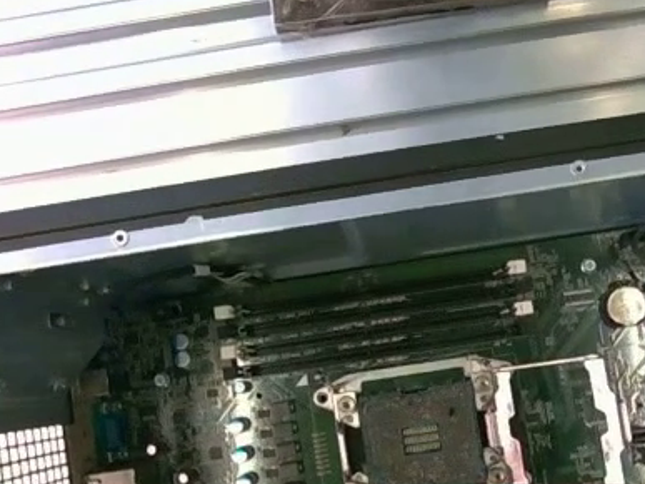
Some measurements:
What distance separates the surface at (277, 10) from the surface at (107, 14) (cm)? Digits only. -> 9.9
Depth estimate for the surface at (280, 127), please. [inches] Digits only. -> 15.2
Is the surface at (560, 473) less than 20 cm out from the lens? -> no
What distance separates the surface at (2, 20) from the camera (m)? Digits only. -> 0.411
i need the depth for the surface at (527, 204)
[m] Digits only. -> 0.257
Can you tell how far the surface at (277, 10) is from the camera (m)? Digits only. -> 0.389
